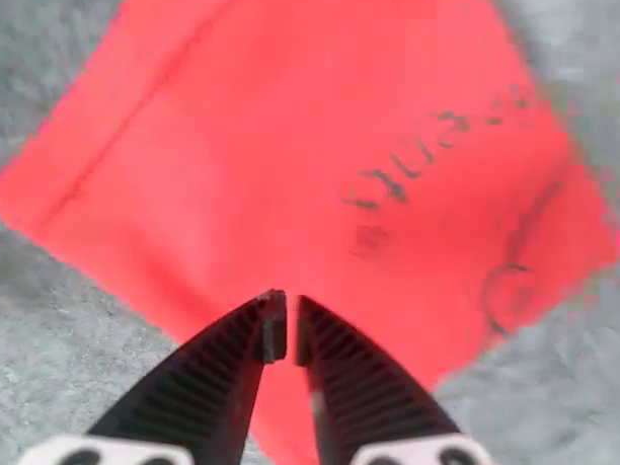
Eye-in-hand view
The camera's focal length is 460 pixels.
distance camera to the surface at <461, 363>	197 mm
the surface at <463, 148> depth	159 mm
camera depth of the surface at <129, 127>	161 mm
